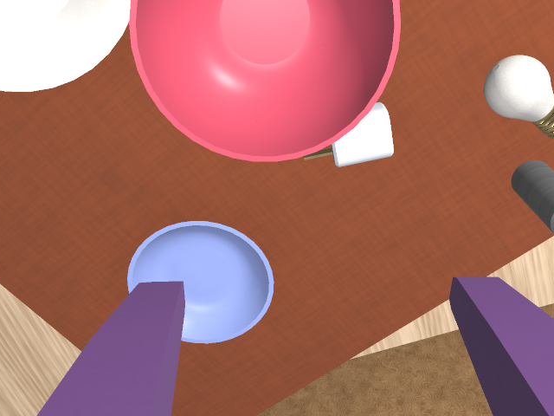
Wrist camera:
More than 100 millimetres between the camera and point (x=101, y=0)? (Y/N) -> Y.
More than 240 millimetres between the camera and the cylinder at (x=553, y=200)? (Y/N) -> Y.
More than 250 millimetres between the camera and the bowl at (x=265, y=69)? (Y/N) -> Y.
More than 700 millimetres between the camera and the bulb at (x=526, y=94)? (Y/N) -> N.
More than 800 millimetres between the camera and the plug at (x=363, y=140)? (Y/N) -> N.
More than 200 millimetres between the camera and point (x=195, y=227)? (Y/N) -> Y.
